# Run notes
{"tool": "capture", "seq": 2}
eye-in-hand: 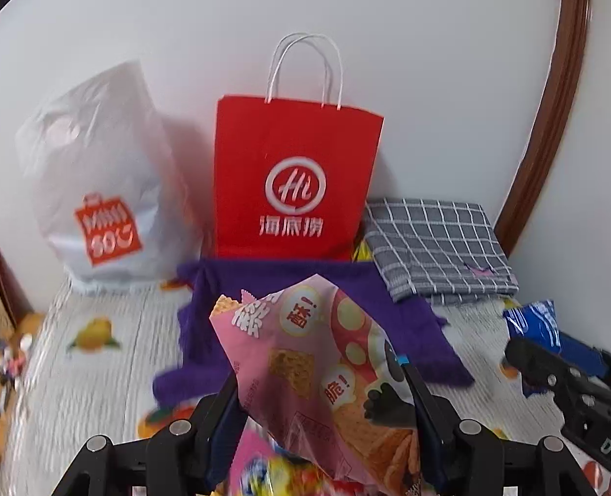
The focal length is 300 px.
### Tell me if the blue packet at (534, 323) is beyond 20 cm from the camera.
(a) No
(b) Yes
(a) No

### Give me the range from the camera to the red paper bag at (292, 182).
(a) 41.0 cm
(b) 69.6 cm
(a) 41.0 cm

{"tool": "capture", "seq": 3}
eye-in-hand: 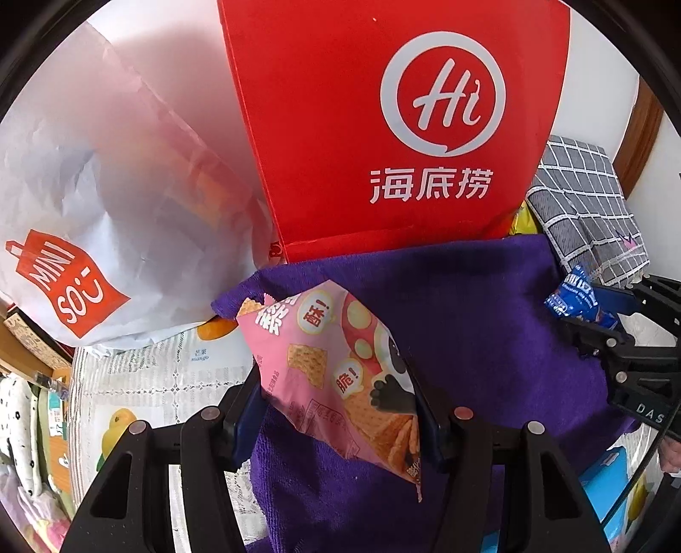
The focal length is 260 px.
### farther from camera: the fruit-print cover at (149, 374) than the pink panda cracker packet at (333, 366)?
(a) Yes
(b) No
(a) Yes

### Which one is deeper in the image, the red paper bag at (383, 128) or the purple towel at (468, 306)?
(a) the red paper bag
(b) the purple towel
(b) the purple towel

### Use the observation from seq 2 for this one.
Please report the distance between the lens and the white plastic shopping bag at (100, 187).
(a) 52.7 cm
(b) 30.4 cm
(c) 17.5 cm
(b) 30.4 cm

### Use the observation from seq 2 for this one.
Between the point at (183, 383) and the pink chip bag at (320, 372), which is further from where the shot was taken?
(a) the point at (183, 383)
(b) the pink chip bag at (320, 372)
(a) the point at (183, 383)

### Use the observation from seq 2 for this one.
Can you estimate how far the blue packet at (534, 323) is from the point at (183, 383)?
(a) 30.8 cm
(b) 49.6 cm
(a) 30.8 cm

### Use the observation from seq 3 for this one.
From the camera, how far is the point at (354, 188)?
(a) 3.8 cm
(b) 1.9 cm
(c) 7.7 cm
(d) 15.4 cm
(d) 15.4 cm

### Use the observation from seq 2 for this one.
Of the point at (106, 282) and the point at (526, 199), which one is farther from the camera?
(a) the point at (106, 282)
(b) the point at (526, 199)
(b) the point at (526, 199)

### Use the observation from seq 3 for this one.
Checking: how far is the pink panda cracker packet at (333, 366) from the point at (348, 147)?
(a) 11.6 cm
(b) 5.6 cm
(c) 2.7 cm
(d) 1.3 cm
(a) 11.6 cm

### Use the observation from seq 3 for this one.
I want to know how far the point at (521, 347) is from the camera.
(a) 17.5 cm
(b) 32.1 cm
(a) 17.5 cm

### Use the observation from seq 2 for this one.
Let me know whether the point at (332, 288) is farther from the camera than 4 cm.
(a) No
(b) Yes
(b) Yes

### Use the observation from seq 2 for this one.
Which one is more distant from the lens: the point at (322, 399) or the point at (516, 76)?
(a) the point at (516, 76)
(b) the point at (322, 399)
(a) the point at (516, 76)

